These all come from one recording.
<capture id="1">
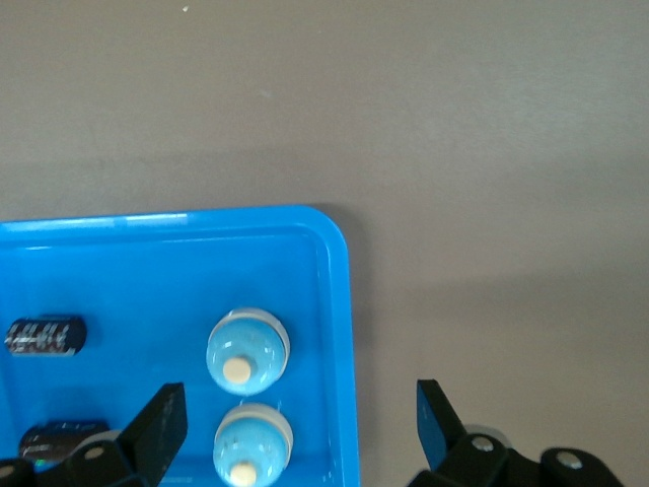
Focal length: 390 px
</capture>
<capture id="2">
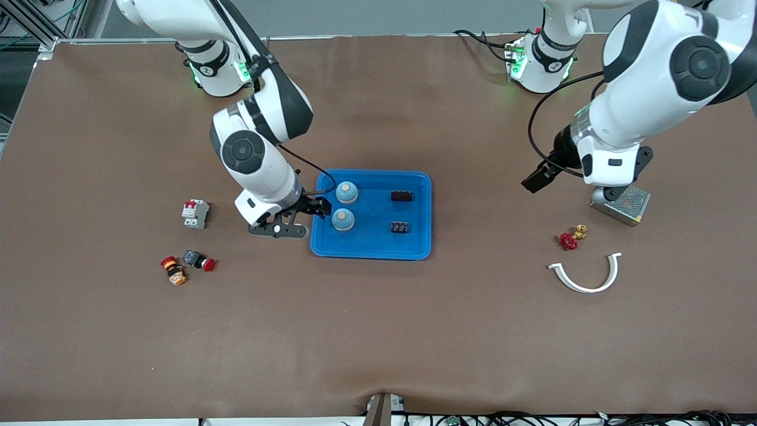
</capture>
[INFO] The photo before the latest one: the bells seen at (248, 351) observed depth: 28.4 centimetres
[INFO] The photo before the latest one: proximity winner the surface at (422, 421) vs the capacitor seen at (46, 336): The surface at (422, 421)
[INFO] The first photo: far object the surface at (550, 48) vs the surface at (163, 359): The surface at (163, 359)
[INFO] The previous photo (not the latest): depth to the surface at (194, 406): 33.4 centimetres
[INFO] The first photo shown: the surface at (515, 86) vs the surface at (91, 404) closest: The surface at (515, 86)
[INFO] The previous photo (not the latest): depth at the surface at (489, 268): 29.9 centimetres
